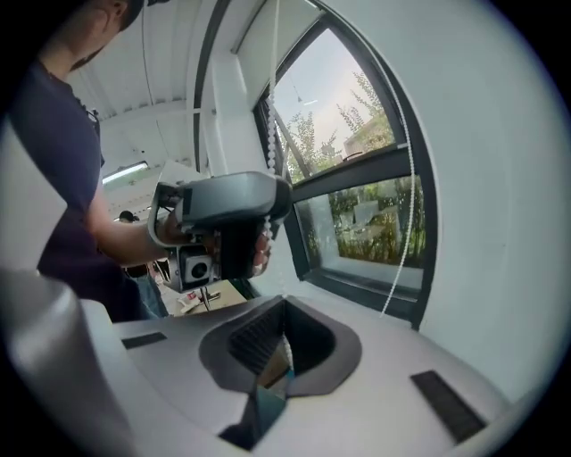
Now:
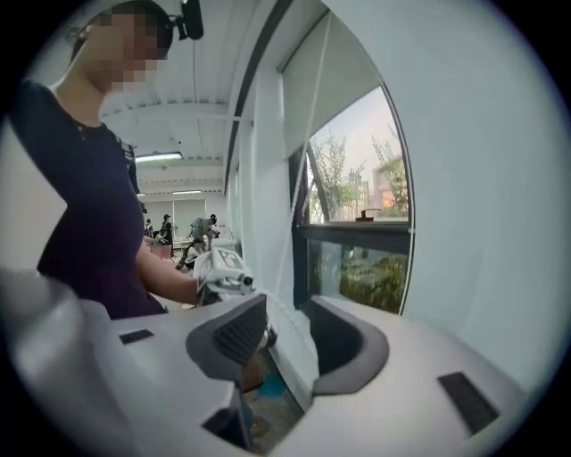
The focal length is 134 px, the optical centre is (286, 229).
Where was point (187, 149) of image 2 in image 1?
[152, 157]
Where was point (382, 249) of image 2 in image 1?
[380, 178]
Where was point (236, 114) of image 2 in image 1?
[196, 106]
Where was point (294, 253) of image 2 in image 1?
[285, 223]
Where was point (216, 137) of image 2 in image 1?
[179, 137]
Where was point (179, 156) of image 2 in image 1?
[145, 166]
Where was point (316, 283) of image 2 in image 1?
[314, 254]
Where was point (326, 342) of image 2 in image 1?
on the gripper
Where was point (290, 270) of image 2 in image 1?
[284, 242]
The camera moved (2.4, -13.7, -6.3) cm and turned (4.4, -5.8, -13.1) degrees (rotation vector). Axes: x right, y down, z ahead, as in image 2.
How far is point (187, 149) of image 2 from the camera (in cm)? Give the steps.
Match in image 1: (152, 157)
Lens distortion: too large to triangulate
Depth ≈ 234.5 cm
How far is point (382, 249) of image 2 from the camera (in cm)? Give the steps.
Match in image 1: (380, 178)
Lens distortion: too large to triangulate
Depth ≈ 43.3 cm
